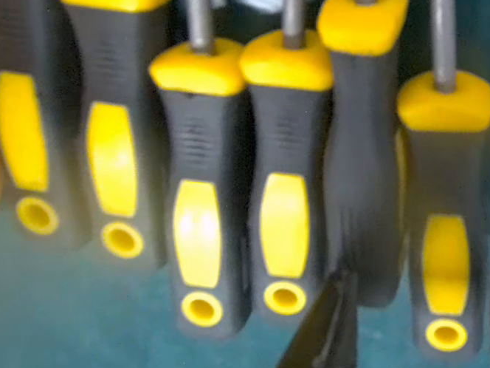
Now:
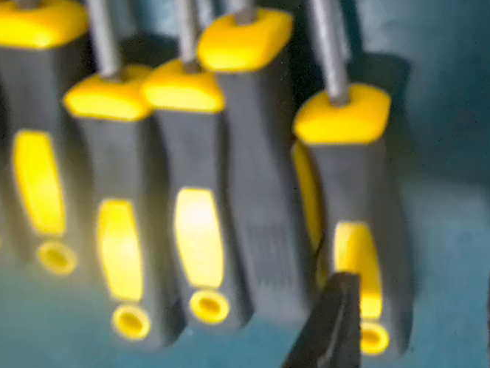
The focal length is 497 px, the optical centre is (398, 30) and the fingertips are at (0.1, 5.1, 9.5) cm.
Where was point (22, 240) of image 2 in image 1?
[85, 220]
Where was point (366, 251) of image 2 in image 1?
[457, 245]
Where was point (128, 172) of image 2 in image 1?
[212, 152]
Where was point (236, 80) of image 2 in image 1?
[352, 62]
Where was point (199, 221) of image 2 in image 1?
[286, 207]
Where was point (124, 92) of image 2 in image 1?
[217, 66]
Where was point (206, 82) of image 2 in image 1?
[313, 59]
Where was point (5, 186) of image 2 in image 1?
[72, 161]
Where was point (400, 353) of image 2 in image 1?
[474, 351]
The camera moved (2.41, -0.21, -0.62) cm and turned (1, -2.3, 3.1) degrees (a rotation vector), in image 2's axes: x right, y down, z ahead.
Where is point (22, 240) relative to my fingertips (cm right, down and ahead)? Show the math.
Match in image 1: (85, 220)
Lens distortion: small
Corrected for the turn = (85, 220) rotated by (-1, 2.3, -3.1) degrees = (121, 241)
Disparity in x = 121 − 22 = 99 px
Pixels from centre = 121 − 398 = -277 px
Depth = (focal length × move right − pixels from centre × move ahead) ÷ disparity = (497 × 2.41 − (-277) × (-0.62)) ÷ 99 = (1197.77 − 171.74) ÷ 99 = 1026.03 ÷ 99 = 10.4 cm
Right of the camera ≈ -7.9 cm
Down from the camera ≈ 4.1 cm
From the fingertips = (right, down, depth) − fingertips = (-7.9, 4.1, 10.4) − (0.1, 5.1, 9.5) = (-8.0, -1.0, 0.9) cm
Between the fingers? no
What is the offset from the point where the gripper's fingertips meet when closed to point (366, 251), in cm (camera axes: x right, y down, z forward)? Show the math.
Match in image 1: (457, 245)
Lens distortion: small
Corrected for the turn = (457, 245) rotated by (-1, 2.3, -3.1) degrees = (490, 253)
Disparity in x = 490 − 366 = 124 px
Pixels from centre = 490 − 398 = 92 px
Depth = (focal length × move right − pixels from centre × move ahead) ÷ disparity = (497 × 2.41 − 92 × (-0.62)) ÷ 124 = (1197.77 − (-57.04)) ÷ 124 = 1254.81 ÷ 124 = 10.1 cm
Right of the camera ≈ -0.7 cm
Down from the camera ≈ 4.2 cm
From the fingertips = (right, down, depth) − fingertips = (-0.7, 4.2, 10.1) − (0.1, 5.1, 9.5) = (-0.8, -0.9, 0.6) cm
Between the fingers? maybe
